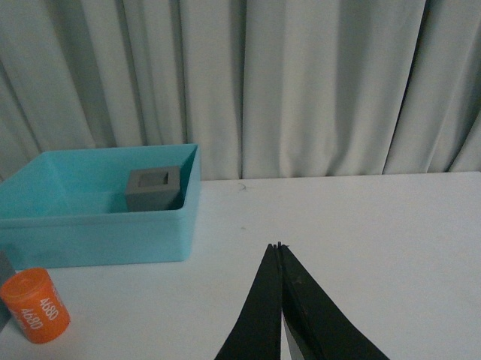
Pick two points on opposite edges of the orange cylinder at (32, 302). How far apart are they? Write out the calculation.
Physical span ~ 9.2 cm
Endpoints: (18, 273), (52, 340)
Span in the image = sqrt((52 - 18)**2 + (340 - 273)**2) = 75 px
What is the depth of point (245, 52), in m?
0.536
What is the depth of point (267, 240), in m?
0.506
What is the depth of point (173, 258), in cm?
45.9
